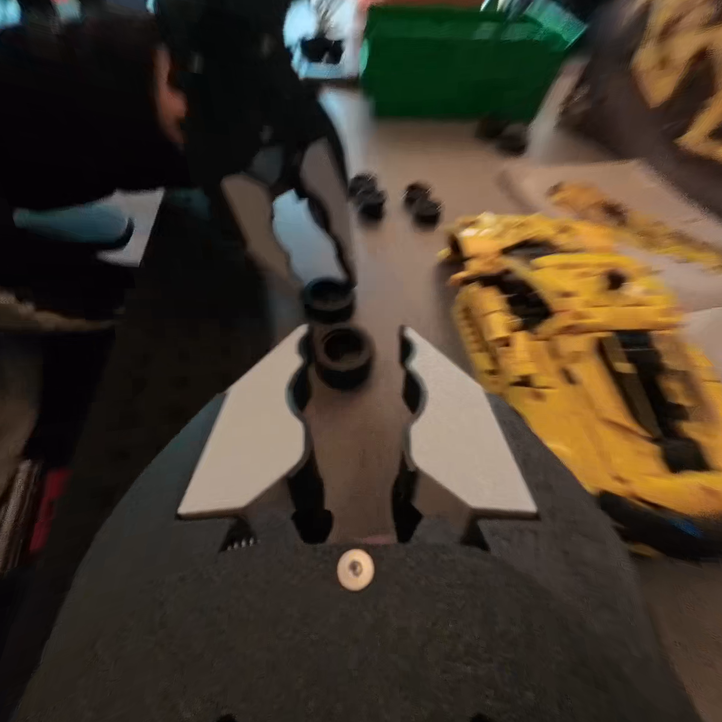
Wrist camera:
Query: Based on this photo, what's the distance between the spot at pixel <593, 273> and the spot at pixel <580, 389>? I need it in metres. No need to be exact.
Result: Estimated: 0.08 m.
Query: If you measured from the camera, would the spot at pixel <466, 440> or the spot at pixel <593, 273> be closer?
Result: I'd say the spot at pixel <466, 440>.
Query: From the camera, how far is the spot at pixel <550, 410>? I need it in metres. No need to be exact.
Result: Depth: 0.16 m.
Query: How much distance separates the camera from the spot at pixel <580, 389>? I need it in metres. No need to be exact.
Result: It's roughly 0.16 m from the lens.
